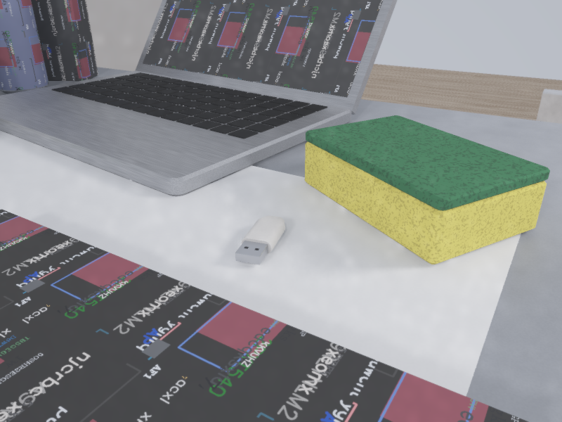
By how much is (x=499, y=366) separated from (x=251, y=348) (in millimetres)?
87

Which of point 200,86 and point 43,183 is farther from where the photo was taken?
point 200,86

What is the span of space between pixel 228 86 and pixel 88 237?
298 millimetres

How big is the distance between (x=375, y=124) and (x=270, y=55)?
0.216m

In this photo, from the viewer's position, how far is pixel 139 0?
324.7 cm

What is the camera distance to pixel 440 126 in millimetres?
424

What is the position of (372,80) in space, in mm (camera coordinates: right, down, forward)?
(754, -1072, 3991)

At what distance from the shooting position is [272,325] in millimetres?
165

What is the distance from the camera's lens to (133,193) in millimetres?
296

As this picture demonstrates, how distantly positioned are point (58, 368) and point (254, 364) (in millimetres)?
60

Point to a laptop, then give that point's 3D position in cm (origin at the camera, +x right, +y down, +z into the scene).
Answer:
(211, 90), at (-7.0, -12.1, 48.9)

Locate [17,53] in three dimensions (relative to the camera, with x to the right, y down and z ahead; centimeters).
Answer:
(-28.3, -16.9, 52.0)

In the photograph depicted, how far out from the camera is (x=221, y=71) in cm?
51.5

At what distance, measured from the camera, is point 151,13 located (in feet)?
11.013

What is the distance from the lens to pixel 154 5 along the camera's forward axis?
3.363m

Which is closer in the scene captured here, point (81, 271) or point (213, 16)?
point (81, 271)

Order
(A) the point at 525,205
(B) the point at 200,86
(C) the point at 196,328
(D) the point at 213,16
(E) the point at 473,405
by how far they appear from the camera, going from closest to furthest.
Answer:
(E) the point at 473,405, (C) the point at 196,328, (A) the point at 525,205, (B) the point at 200,86, (D) the point at 213,16

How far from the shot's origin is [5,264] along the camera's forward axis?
7.88 inches
